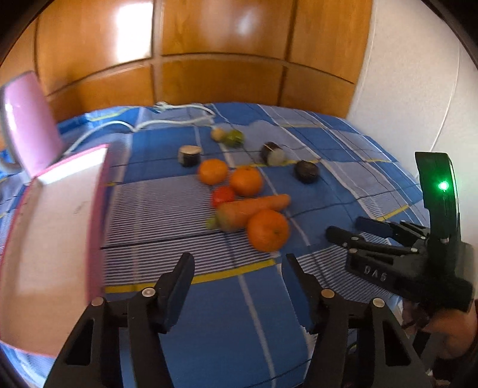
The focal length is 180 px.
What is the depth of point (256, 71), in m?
0.434
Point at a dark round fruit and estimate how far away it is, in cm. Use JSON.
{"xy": [306, 171], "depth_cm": 25.2}
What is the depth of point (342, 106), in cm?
60.4
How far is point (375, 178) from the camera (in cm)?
30.5
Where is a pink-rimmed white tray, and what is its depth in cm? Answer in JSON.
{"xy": [99, 191], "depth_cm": 17.3}
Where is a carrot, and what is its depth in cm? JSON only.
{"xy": [251, 209], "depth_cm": 17.7}
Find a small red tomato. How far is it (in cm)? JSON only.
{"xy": [223, 195], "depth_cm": 19.5}
